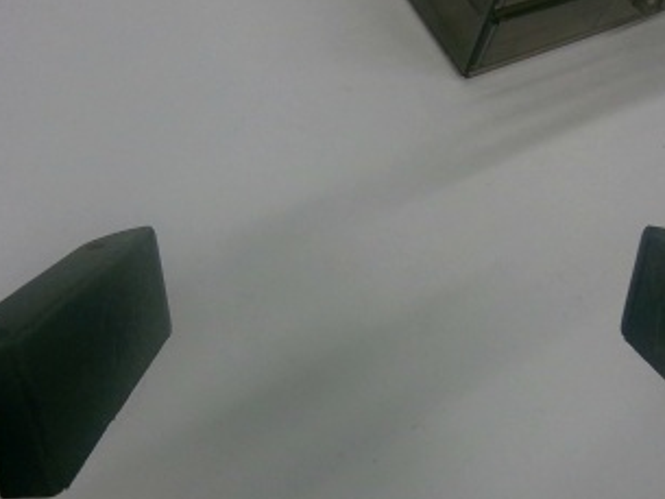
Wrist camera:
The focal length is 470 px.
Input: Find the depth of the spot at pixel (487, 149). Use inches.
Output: Roughly 8.5 inches
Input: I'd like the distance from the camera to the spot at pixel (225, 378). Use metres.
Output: Roughly 0.172 metres
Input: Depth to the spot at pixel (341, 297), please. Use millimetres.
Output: Roughly 186 millimetres
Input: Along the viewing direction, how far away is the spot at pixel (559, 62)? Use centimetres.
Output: Roughly 23.9 centimetres
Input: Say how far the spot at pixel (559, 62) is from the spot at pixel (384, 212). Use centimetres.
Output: Roughly 13.2 centimetres
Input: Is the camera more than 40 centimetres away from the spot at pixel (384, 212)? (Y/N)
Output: N
